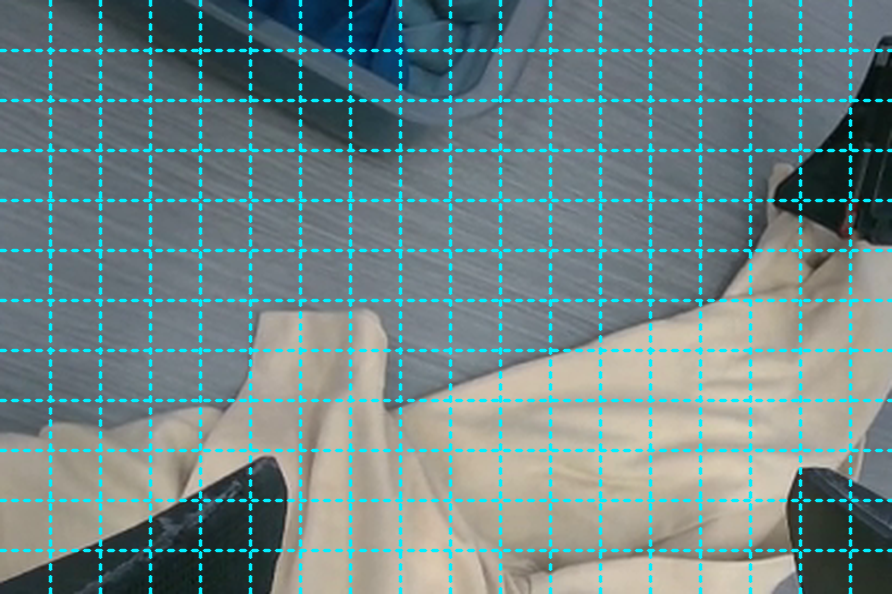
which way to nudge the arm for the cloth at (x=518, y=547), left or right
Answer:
Left
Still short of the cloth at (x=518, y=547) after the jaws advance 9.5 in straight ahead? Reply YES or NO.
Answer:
NO
